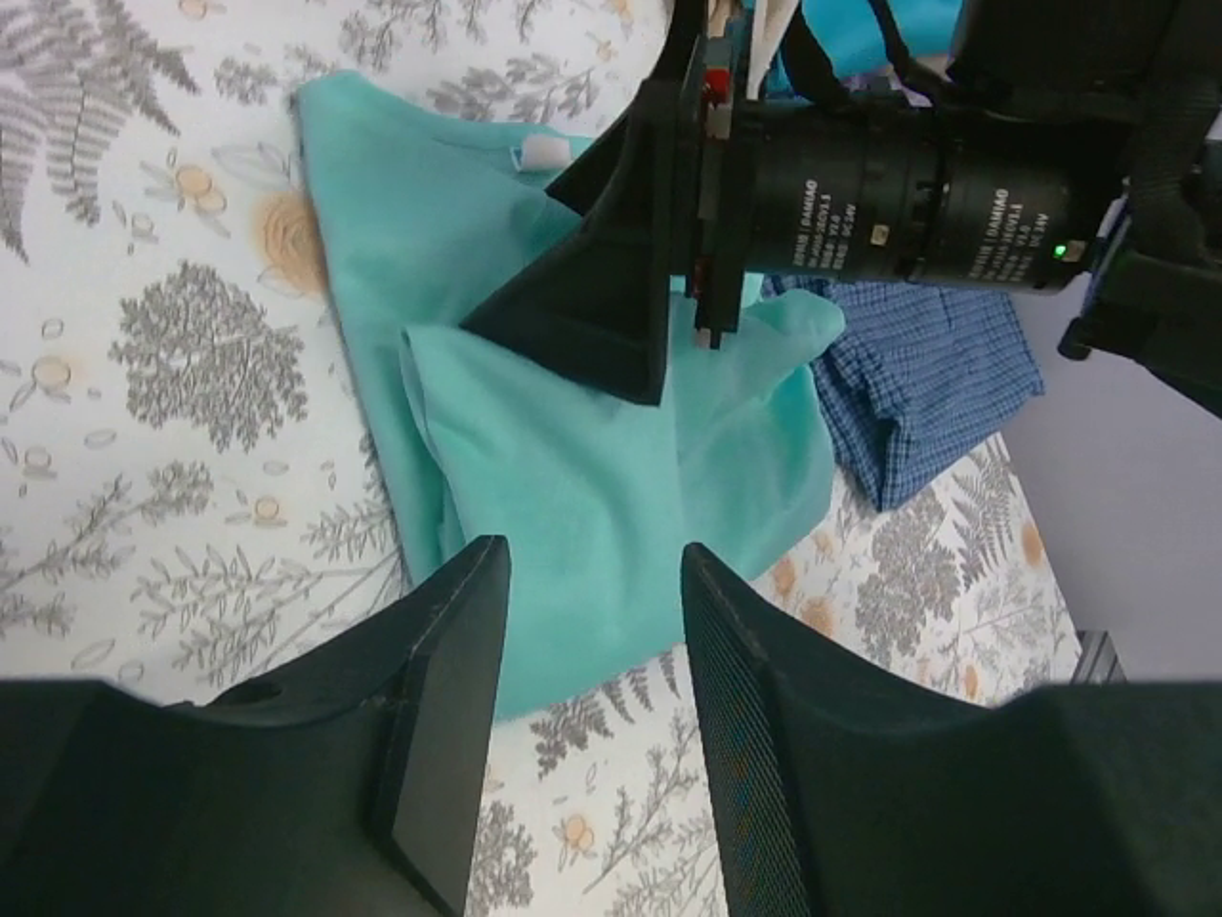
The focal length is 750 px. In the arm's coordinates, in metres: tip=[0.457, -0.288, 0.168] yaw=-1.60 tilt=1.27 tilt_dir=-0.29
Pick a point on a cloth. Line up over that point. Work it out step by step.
Cloth: at (600, 486)
Where the gripper would land: (322, 611)
Offset right in the picture ≈ 0.090 m
Offset up in the picture ≈ 0.053 m
Picture right, in the arm's axes = (cos(yaw), sin(yaw)) = (cos(-1.60), sin(-1.60)) = (-0.029, -1.000)
Picture up, in the arm's axes = (-sin(yaw), cos(yaw)) = (1.000, -0.029)
Move = offset right × picture right + offset up × picture up = 0.090 × (-0.029, -1.000) + 0.053 × (1.000, -0.029) = (0.050, -0.092) m
Goal = tip + move = (0.457, -0.288) + (0.050, -0.092) = (0.507, -0.380) m
Length of the move = √(0.050² + (-0.092)²) = 0.105 m
Lined up to begin with (within 0.02 m)? 0.105 ≥ 0.02, so no
